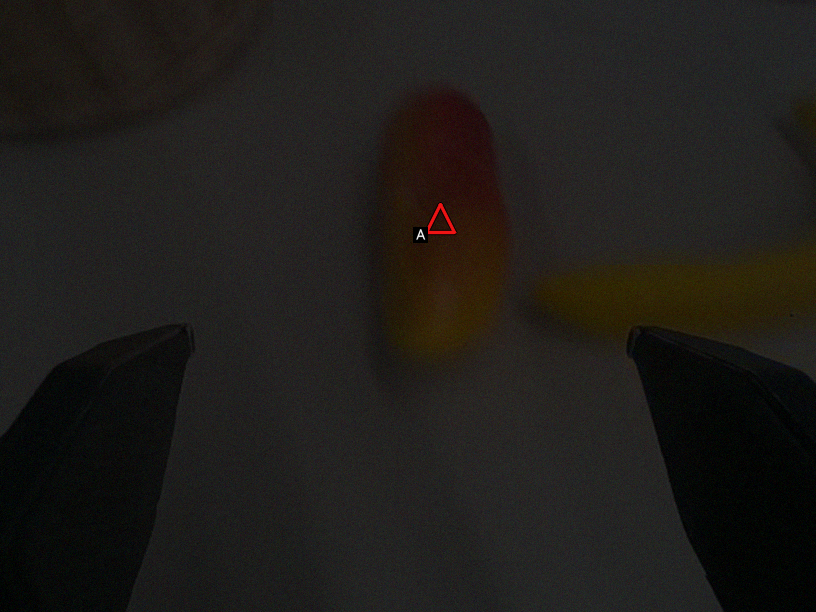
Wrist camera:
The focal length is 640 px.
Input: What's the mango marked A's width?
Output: roughly 0.047 m
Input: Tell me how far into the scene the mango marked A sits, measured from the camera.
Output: roughly 0.215 m
